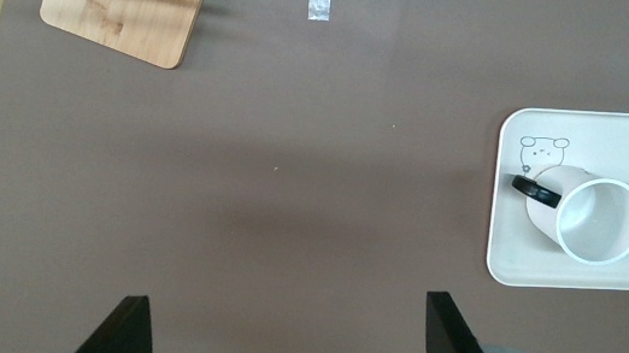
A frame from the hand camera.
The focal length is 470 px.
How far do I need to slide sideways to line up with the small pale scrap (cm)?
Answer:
Right by 0.7 cm.
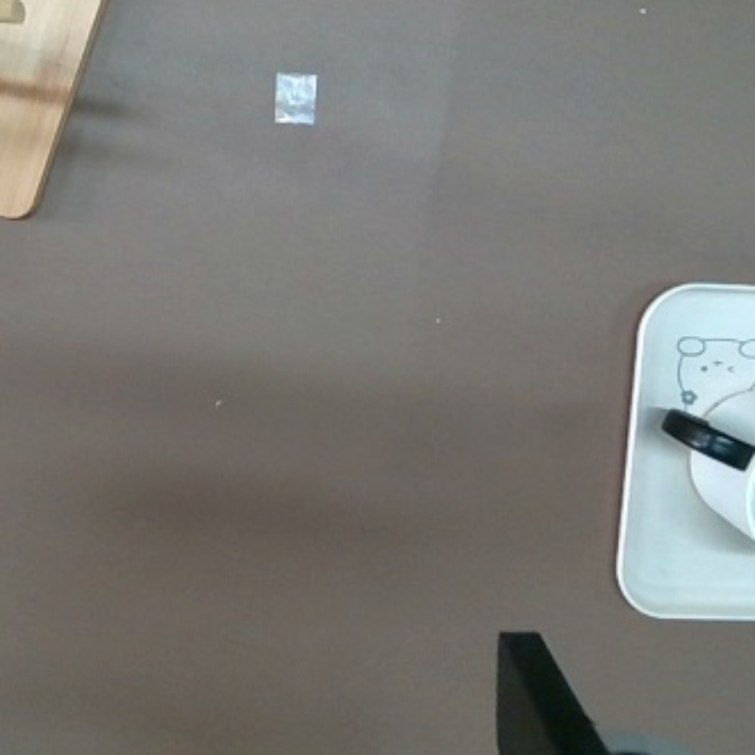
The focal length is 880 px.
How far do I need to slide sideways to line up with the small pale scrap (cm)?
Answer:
Right by 0.7 cm.
